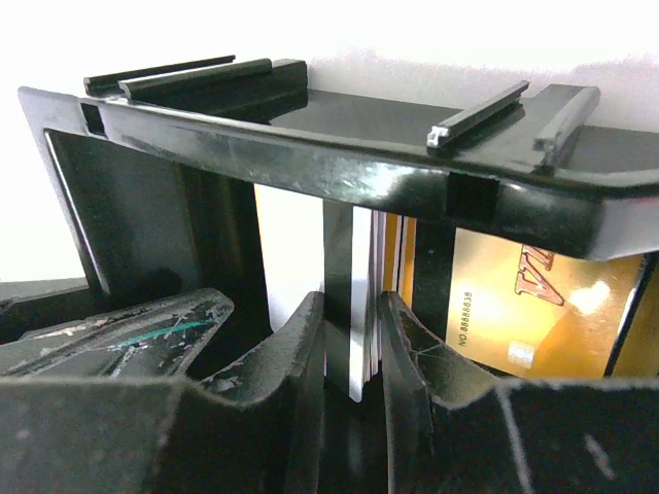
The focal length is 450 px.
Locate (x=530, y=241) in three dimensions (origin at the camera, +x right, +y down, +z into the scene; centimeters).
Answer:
(3.0, -0.1, 6.4)

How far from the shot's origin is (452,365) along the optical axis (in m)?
0.08

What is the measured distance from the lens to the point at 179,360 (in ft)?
0.52

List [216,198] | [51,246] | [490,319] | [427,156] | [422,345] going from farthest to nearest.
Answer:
[51,246], [216,198], [490,319], [422,345], [427,156]

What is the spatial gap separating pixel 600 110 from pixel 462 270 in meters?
0.06

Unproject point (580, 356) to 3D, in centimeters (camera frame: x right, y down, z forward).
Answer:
(8.1, 3.5, 13.7)

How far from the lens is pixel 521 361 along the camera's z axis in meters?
0.15

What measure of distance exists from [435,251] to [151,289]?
0.345 feet

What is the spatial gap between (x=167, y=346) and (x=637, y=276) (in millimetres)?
147

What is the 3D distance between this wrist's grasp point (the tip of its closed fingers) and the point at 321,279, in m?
0.02

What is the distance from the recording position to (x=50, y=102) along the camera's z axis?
0.12 metres

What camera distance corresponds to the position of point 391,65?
0.459 feet

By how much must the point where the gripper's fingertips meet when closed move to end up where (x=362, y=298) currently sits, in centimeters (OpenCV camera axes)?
(0.2, -0.2, -2.0)

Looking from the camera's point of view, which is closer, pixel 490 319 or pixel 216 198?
pixel 490 319

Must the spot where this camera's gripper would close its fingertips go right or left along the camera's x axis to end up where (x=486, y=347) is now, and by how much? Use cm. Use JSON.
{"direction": "right", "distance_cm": 4.7}

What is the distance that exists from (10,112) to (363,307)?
11.79 inches

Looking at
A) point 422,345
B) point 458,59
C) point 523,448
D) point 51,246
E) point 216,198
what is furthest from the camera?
point 51,246

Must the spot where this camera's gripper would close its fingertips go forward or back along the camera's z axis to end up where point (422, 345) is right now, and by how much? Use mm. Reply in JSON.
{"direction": "back", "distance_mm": 55}

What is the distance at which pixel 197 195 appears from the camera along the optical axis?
0.539ft

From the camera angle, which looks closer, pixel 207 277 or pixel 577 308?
pixel 577 308

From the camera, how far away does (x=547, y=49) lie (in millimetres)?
113

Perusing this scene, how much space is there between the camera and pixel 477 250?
0.14 m

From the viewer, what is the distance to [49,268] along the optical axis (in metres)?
0.39

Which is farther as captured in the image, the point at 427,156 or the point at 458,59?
the point at 458,59

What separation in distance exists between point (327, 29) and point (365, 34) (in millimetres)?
14

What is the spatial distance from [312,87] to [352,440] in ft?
0.41

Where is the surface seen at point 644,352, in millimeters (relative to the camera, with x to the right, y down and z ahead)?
(79, 27, 106)
